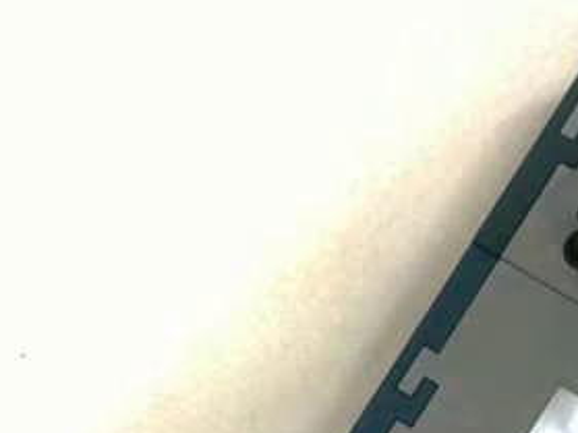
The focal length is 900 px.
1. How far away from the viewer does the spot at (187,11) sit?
17.2 inches
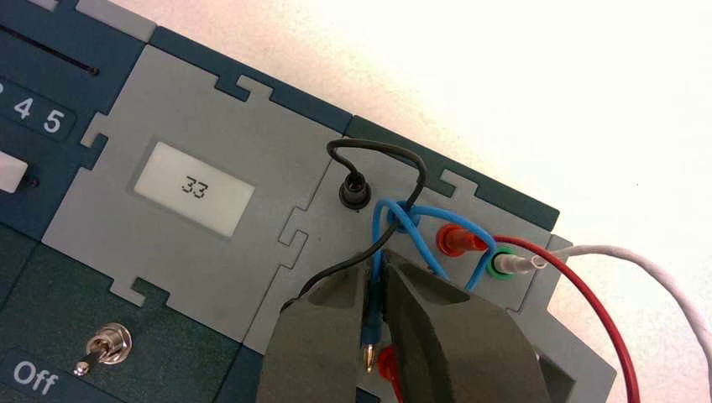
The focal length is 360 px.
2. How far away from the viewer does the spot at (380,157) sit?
6.2 inches
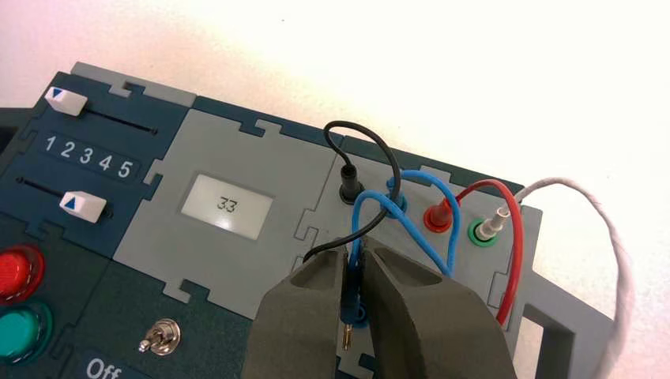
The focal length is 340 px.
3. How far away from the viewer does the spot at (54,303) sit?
7.3 inches
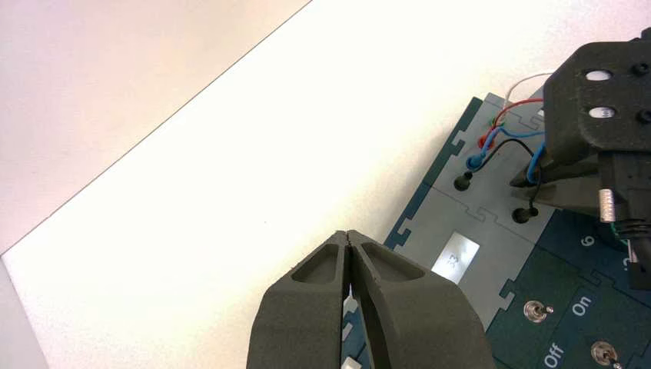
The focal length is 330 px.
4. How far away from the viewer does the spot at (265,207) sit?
17.2 inches
